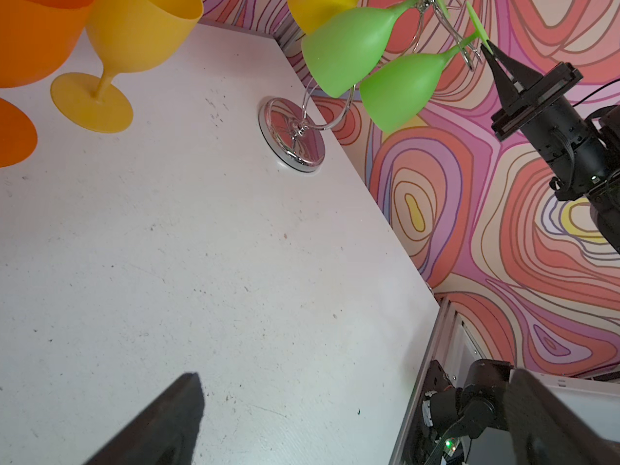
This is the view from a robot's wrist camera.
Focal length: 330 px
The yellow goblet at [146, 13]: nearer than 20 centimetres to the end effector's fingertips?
No
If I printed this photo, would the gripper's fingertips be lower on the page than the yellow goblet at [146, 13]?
Yes
